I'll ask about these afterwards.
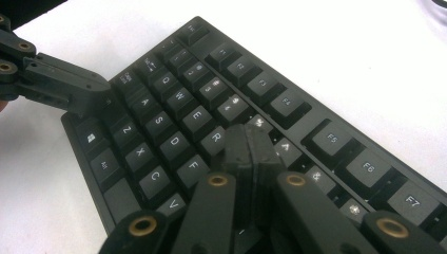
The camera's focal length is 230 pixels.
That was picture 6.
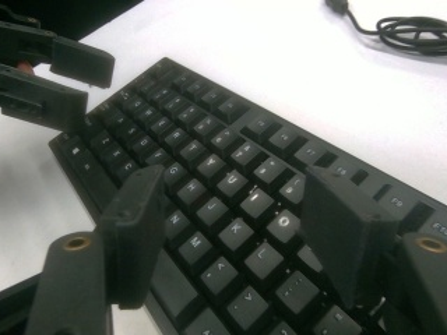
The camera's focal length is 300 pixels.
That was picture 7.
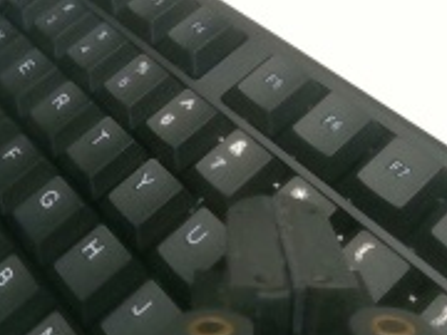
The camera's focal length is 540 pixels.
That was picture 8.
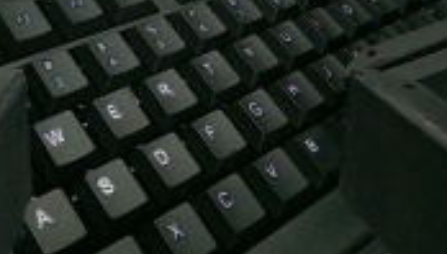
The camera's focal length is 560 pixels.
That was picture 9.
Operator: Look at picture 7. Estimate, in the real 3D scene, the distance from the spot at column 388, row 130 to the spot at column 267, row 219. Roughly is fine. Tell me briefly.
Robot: About 10 cm.
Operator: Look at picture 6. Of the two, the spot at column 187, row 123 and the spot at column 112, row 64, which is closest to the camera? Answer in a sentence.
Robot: The spot at column 187, row 123 is nearer.
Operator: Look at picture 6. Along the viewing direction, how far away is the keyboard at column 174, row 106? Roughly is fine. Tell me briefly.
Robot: Roughly 14 cm.
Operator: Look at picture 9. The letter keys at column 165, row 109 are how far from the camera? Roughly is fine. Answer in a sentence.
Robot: The letter keys at column 165, row 109 sit about 17 cm away.
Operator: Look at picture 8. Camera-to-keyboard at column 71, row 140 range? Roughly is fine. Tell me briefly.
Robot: About 14 cm.
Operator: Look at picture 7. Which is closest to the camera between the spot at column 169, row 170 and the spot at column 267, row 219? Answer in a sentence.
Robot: It's the spot at column 267, row 219.
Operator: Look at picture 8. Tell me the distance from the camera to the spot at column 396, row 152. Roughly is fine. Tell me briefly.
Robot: Looks like 12 cm.
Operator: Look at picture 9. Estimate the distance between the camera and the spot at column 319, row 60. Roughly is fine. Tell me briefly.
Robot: 20 cm.
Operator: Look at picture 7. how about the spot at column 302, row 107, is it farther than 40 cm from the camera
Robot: no
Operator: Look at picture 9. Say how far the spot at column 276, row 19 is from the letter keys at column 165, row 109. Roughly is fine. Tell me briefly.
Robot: About 7 cm apart.
